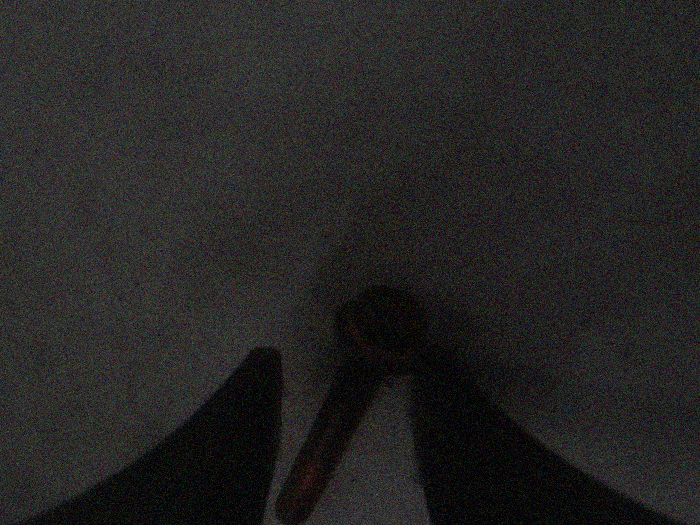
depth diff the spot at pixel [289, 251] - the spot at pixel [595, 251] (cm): 2.4
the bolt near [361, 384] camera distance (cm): 11.8
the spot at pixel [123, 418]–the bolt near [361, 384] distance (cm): 8.3
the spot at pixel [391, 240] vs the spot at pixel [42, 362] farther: spot at pixel [42, 362]
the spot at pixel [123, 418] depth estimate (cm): 15.8
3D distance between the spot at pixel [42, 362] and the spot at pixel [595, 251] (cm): 15.9
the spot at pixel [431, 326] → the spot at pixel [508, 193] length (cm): 3.3
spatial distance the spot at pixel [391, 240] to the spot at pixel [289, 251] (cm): 2.5
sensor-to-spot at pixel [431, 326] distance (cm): 11.6
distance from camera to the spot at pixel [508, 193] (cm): 10.2
